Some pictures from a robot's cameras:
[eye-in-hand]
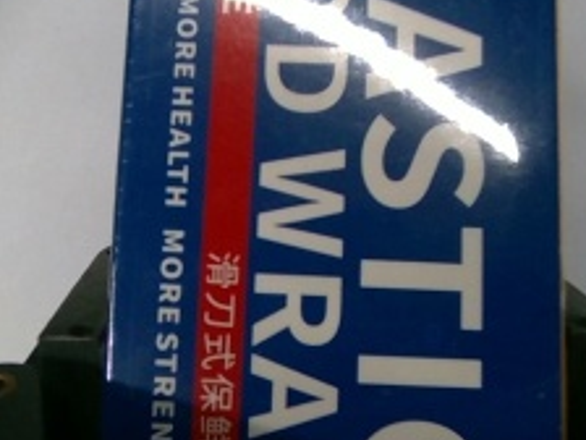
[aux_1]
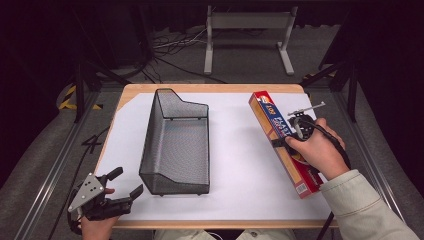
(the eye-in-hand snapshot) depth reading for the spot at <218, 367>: 6.0 cm.
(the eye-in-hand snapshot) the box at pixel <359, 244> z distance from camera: 6.2 cm.
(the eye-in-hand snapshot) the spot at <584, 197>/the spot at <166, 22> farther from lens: The spot at <584, 197>.
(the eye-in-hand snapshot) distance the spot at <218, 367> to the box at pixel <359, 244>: 2.0 cm.
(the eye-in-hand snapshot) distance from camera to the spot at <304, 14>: 6.5 cm.
